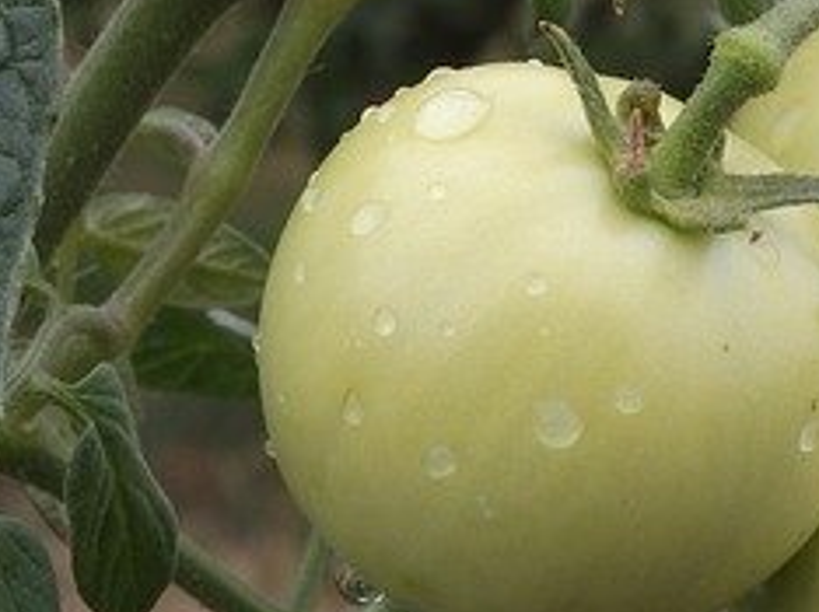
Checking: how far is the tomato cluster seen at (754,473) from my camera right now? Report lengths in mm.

about 493 millimetres

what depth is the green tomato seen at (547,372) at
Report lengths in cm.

about 48.1 centimetres

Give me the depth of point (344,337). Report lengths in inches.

about 19.3 inches

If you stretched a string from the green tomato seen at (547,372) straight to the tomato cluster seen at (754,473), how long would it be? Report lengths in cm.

about 2.7 centimetres

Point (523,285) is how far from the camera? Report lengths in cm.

about 48.3 centimetres

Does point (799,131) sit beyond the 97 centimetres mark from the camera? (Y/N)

N

